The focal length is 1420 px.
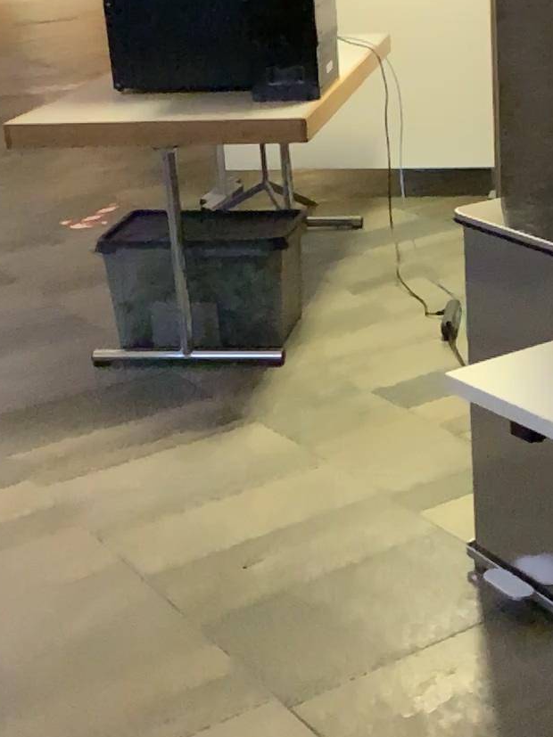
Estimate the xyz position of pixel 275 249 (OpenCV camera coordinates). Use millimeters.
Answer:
(-2, -377, 4501)

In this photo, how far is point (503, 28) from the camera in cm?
333

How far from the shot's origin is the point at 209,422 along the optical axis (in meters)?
3.76

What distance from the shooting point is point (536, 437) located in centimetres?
195

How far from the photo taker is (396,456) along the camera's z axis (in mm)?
3483

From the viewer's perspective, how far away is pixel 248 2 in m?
4.06

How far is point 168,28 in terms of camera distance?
165 inches

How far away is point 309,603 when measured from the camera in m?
2.86

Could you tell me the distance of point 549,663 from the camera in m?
2.60

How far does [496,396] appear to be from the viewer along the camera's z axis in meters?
1.92

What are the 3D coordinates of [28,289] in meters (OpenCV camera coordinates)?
(-0.84, -0.27, 4.91)

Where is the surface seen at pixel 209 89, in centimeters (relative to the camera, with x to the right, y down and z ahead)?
(-19, -80, 406)
